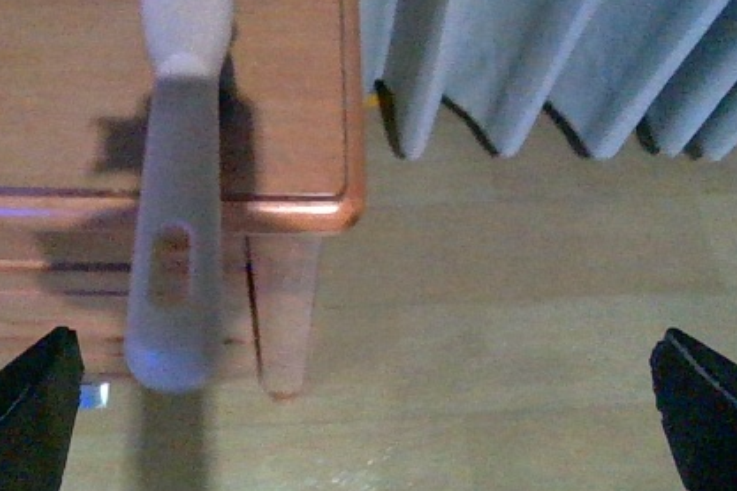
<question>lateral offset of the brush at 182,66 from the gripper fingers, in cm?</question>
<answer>It's 5.3 cm left.</answer>
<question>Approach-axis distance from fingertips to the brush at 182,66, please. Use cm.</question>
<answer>Roughly 17.5 cm.</answer>
